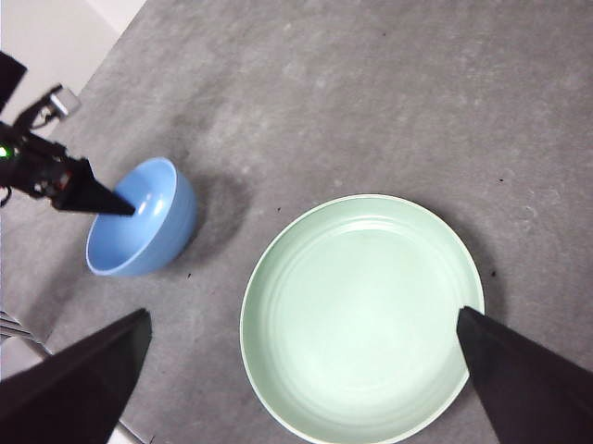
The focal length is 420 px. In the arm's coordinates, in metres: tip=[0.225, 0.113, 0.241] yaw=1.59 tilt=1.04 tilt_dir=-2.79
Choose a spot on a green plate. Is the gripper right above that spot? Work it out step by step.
Green plate: pixel (357, 291)
Spot straight below the gripper: (455, 423)
Gap right in the picture ≈ -0.058 m
Gap up in the picture ≈ 0.101 m
Picture right, in the arm's axes = (cos(yaw), sin(yaw)) = (cos(1.59), sin(1.59)) = (-0.019, 1.000)
Picture up, in the arm's axes = (-sin(yaw), cos(yaw)) = (-1.000, -0.019)
Move = gap right × picture right + gap up × picture up = -0.058 × (-0.019, 1.000) + 0.101 × (-1.000, -0.019) = (-0.100, -0.060) m
Goal = tip + move = (0.225, 0.113) + (-0.100, -0.060) = (0.125, 0.053) m
Length of the move = √((-0.100)² + (-0.060)²) = 0.117 m
Lined up (within 0.02 m)? 0.117 ≥ 0.02, so no
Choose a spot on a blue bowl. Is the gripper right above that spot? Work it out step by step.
Blue bowl: pixel (126, 245)
Spot straight below the gripper: (455, 423)
Gap right in the picture ≈ -0.322 m
Gap up in the picture ≈ 0.196 m
Picture right, in the arm's axes = (cos(yaw), sin(yaw)) = (cos(1.59), sin(1.59)) = (-0.019, 1.000)
Picture up, in the arm's axes = (-sin(yaw), cos(yaw)) = (-1.000, -0.019)
Move = gap right × picture right + gap up × picture up = -0.322 × (-0.019, 1.000) + 0.196 × (-1.000, -0.019) = (-0.190, -0.326) m
Goal = tip + move = (0.225, 0.113) + (-0.190, -0.326) = (0.035, -0.213) m
Length of the move = √((-0.190)² + (-0.326)²) = 0.377 m
Lined up (within 0.02 m)? 0.377 ≥ 0.02, so no
